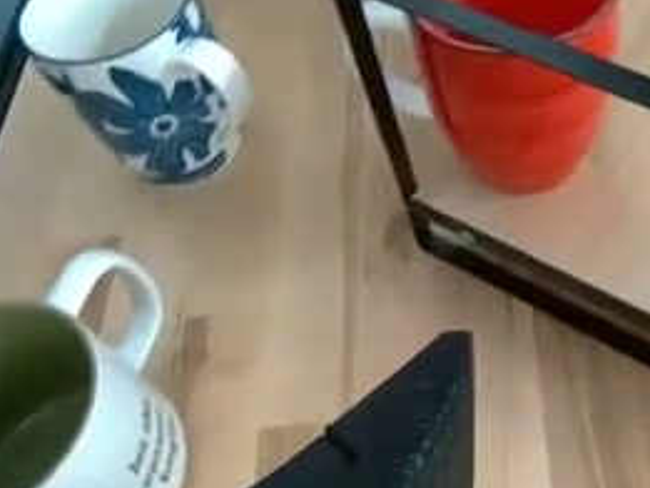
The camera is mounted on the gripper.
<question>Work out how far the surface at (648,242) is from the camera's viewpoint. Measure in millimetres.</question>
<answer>Close to 343 millimetres.</answer>
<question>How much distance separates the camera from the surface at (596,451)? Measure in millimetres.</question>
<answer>The depth is 342 millimetres.</answer>
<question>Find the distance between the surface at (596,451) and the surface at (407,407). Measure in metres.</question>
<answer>That's roughly 0.294 metres.</answer>
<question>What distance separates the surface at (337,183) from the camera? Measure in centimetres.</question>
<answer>I'd say 46.4 centimetres.</answer>
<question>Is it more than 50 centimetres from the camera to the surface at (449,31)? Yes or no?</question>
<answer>No</answer>
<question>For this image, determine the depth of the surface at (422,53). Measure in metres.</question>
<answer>Estimated at 0.302 metres.</answer>
